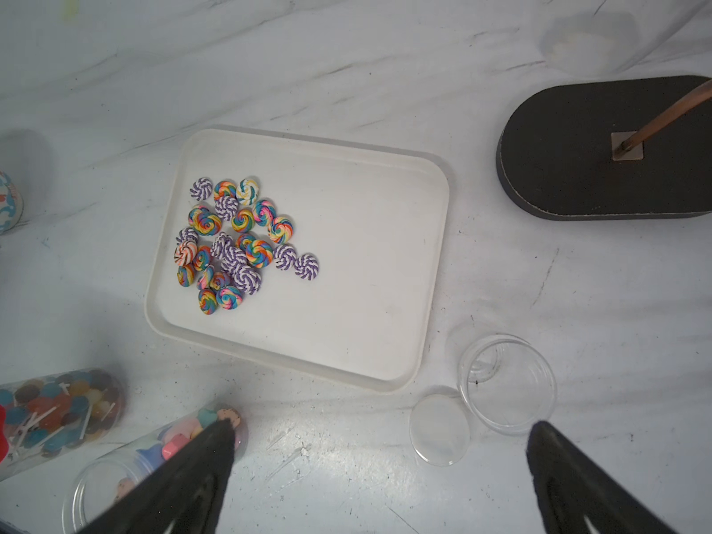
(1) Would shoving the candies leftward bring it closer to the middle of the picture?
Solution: No.
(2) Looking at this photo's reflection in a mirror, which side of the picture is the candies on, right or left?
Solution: Right.
